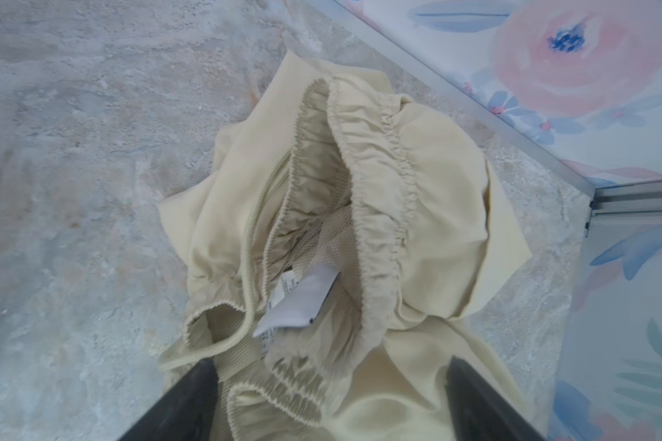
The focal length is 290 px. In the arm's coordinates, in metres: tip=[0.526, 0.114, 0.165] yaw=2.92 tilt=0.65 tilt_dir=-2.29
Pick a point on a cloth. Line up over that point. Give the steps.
Cloth: pixel (392, 228)
Where the gripper would land: (268, 294)
Error right in the picture ≈ 0.038 m
Error up in the picture ≈ 0.045 m
Picture right, in the arm's axes = (cos(yaw), sin(yaw)) = (cos(2.92), sin(2.92)) = (-0.976, 0.220)
Picture up, in the arm's axes = (-sin(yaw), cos(yaw)) = (-0.220, -0.976)
Move = error right × picture right + error up × picture up = 0.038 × (-0.976, 0.220) + 0.045 × (-0.220, -0.976) = (-0.047, -0.036) m
Goal = tip + move = (0.526, 0.114) + (-0.047, -0.036) = (0.479, 0.078) m
Distance to move = √((-0.047)² + (-0.036)²) = 0.059 m
Lined up already (within 0.02 m)? 0.059 ≥ 0.02, so no
